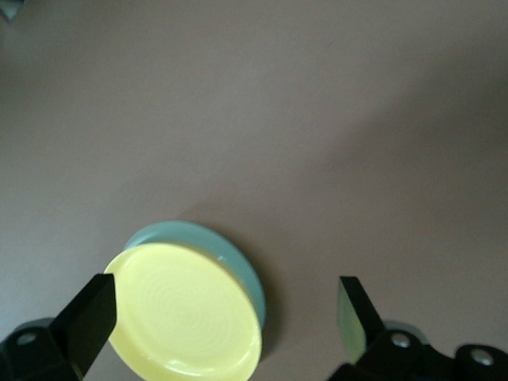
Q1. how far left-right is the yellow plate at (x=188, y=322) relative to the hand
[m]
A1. 0.060 left

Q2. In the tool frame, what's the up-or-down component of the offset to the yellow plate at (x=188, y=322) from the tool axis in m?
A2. 0.154 down

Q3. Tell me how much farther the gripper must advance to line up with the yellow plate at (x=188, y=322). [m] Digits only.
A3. 0.222

